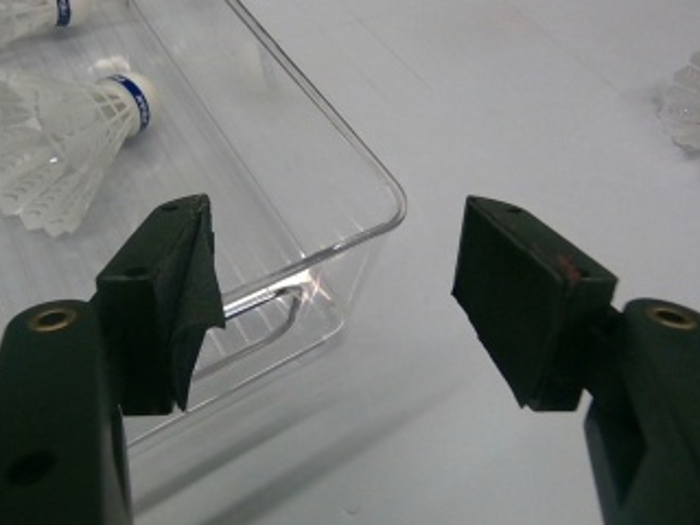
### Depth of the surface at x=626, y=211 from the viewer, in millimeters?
The z-distance from the camera to the surface at x=626, y=211 is 260 millimeters.

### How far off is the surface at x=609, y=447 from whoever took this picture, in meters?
The range from the camera to the surface at x=609, y=447 is 0.072 meters.

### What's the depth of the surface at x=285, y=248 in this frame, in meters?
The surface at x=285, y=248 is at a depth of 0.205 meters.

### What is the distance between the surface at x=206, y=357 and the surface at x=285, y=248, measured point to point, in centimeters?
Between the surface at x=206, y=357 and the surface at x=285, y=248, the distance is 5.8 centimeters.

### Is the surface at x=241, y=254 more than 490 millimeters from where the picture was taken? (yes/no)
no

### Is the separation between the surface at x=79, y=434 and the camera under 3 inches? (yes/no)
yes

